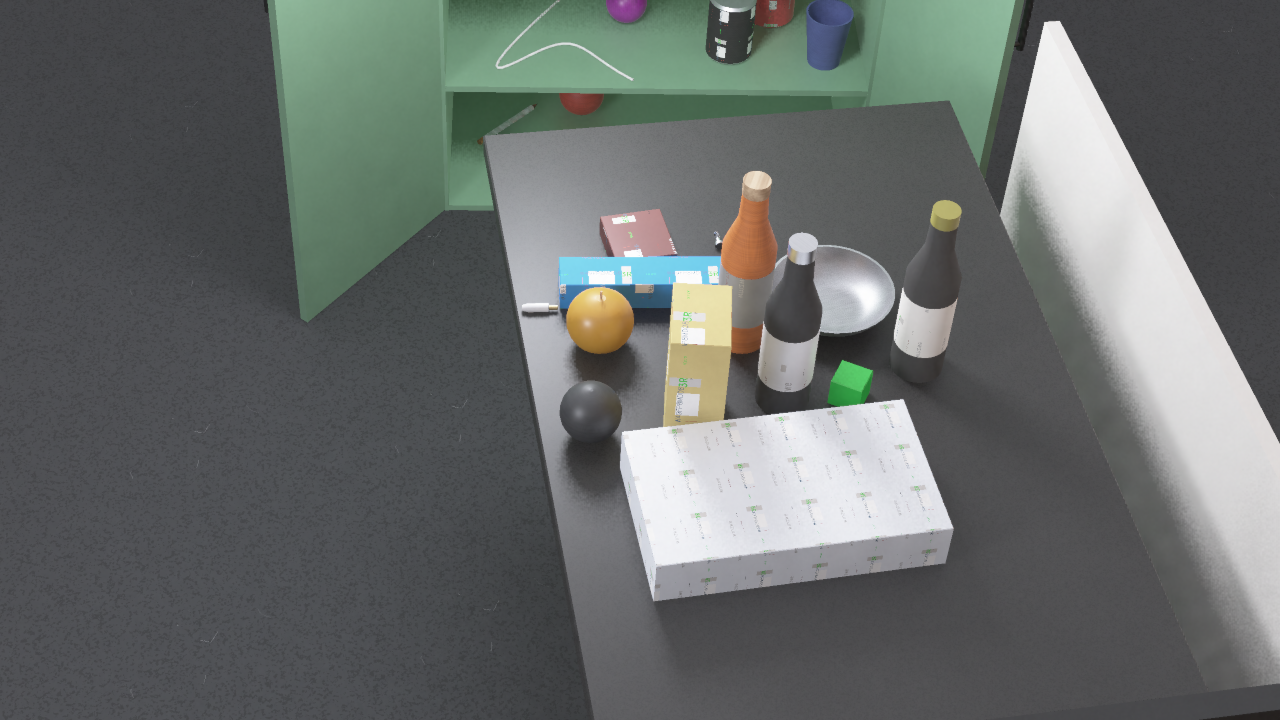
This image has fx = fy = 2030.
Jaw opening for the bottle located at 928,300?
6 centimetres
Would the box located at 698,354 go between two walls 3.3 centimetres apart? Yes or no?
no
how far away is the bottle located at 928,300 from the camera in this shot
218 centimetres
What is the maximum extent of the box located at 698,354?
15 centimetres
What distance separates the box located at 698,354 from the bowl located at 848,290?
35 centimetres
